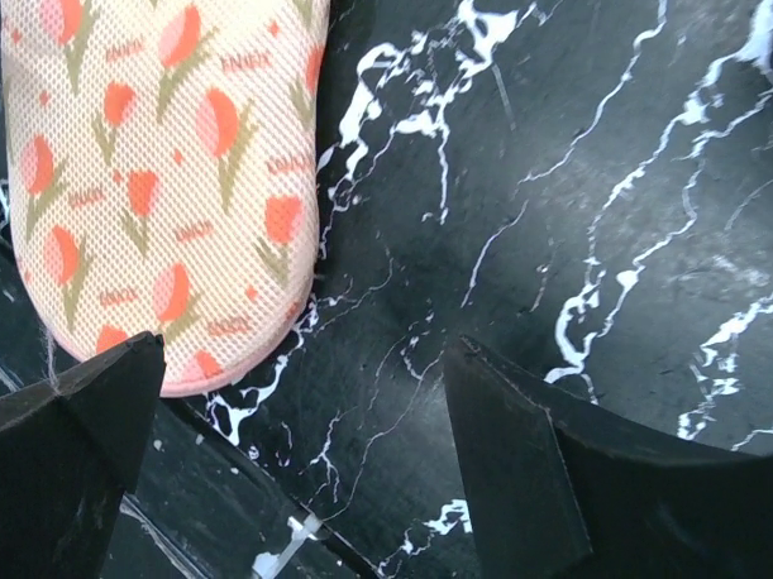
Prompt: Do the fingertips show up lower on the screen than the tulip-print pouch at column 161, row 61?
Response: yes

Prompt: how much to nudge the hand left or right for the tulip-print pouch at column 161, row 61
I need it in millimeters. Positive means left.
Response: 68

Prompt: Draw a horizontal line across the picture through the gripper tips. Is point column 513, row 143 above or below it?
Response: above

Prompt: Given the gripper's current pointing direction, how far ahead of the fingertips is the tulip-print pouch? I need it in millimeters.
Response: 159

